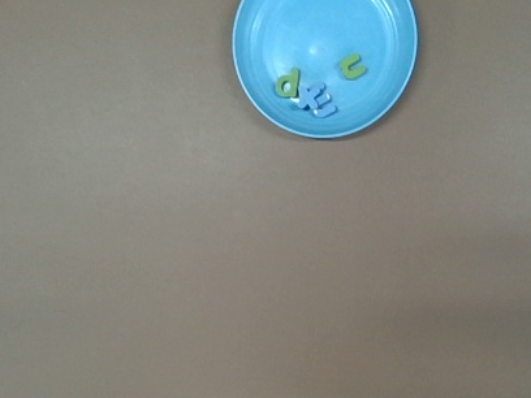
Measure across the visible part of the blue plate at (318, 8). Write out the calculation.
Actual size ≈ 19.8 cm
Opposite edges: (233, 44), (417, 44)
Apparent size = 417 - 233 = 184 px
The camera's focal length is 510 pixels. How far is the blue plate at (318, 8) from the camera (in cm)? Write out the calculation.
Depth = focal length * actual size / apparent size = 510 * 19.8 / 184 = 54.9 cm
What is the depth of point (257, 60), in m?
0.562
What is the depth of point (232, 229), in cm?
60.6
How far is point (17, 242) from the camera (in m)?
0.623
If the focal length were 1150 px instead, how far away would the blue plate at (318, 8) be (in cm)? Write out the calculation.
Depth = focal length * actual size / apparent size = 1150 * 19.8 / 184 = 123.8 cm
